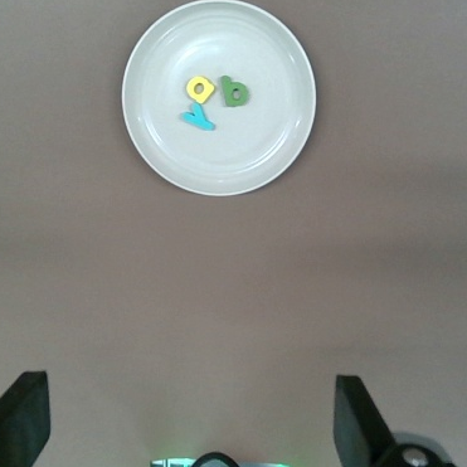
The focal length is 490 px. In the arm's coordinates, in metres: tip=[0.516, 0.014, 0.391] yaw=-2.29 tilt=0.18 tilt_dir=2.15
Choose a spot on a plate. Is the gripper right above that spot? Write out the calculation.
Plate: pixel (223, 144)
Spot straight below the gripper: (231, 161)
Offset right in the picture ≈ -0.009 m
Offset up in the picture ≈ 0.019 m
Picture right, in the arm's axes = (cos(yaw), sin(yaw)) = (cos(-2.29), sin(-2.29)) = (-0.659, -0.752)
Picture up, in the arm's axes = (-sin(yaw), cos(yaw)) = (0.752, -0.659)
Move = offset right × picture right + offset up × picture up = -0.009 × (-0.659, -0.752) + 0.019 × (0.752, -0.659) = (0.020, -0.006) m
Goal = tip + move = (0.516, 0.014) + (0.020, -0.006) = (0.536, 0.008) m
Length of the move = √(0.020² + (-0.006)²) = 0.021 m
Lined up (within 0.02 m)? 0.021 ≥ 0.02, so no
